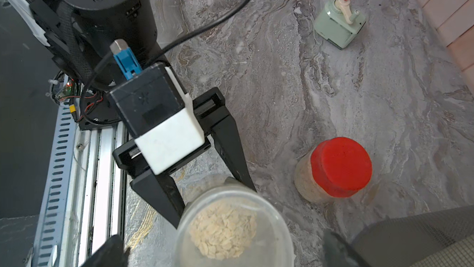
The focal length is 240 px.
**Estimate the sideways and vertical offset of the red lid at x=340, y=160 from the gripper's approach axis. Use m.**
It's 0.143 metres to the right and 0.098 metres down.

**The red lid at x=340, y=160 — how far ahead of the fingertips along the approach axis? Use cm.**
It's 18.3 centimetres.

